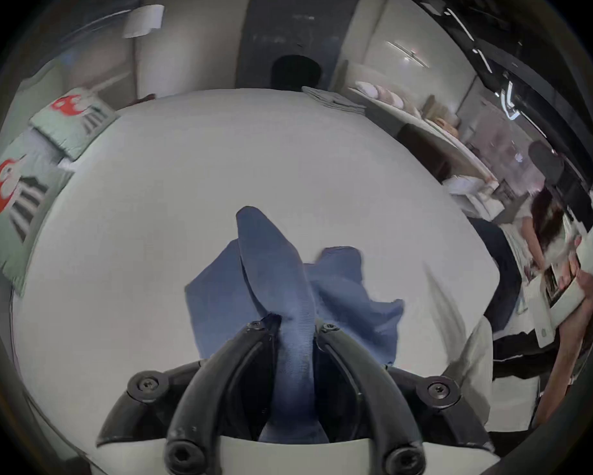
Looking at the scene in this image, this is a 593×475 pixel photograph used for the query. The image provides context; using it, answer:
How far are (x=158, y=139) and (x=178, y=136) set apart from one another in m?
0.068

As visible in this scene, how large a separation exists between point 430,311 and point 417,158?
5.740ft

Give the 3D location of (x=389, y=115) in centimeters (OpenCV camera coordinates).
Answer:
(103.9, -137.4, 159.7)

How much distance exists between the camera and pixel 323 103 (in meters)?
0.840

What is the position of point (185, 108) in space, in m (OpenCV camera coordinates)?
(-0.476, -0.552, 0.561)

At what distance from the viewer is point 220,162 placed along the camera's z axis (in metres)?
0.363

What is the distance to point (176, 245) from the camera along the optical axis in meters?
0.235

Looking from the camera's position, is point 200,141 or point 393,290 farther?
point 200,141

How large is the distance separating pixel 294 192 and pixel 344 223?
112 mm

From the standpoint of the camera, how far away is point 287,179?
366mm

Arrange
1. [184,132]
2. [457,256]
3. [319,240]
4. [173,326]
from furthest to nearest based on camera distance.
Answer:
[184,132] → [457,256] → [319,240] → [173,326]

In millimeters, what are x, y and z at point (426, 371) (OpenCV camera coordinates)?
(207, 212, 189)

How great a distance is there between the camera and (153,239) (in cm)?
23.1

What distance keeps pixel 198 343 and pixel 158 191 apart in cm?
28.7

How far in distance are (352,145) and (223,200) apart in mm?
479

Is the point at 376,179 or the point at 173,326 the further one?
the point at 376,179

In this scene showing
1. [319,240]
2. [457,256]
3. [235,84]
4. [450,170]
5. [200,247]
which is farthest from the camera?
[235,84]

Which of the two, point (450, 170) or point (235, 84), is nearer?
point (450, 170)

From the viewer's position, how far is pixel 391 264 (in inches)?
11.67

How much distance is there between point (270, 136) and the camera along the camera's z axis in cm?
47.5

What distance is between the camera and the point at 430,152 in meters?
1.269

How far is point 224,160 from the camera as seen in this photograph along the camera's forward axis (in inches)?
14.58

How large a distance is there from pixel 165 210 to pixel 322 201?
292 mm
